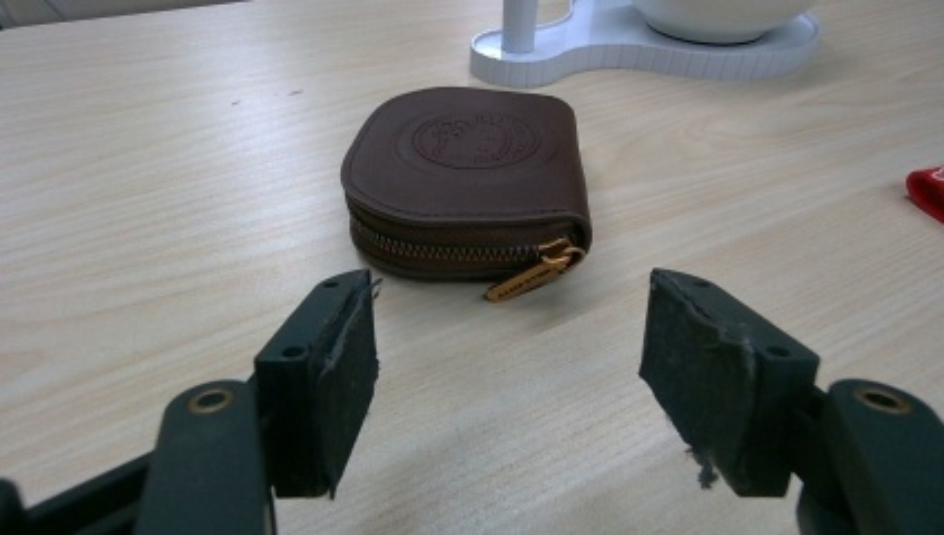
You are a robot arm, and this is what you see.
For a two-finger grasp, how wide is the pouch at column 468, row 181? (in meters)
Just about 0.081 meters.
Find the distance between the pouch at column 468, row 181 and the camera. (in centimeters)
I'd say 16.3 centimeters.
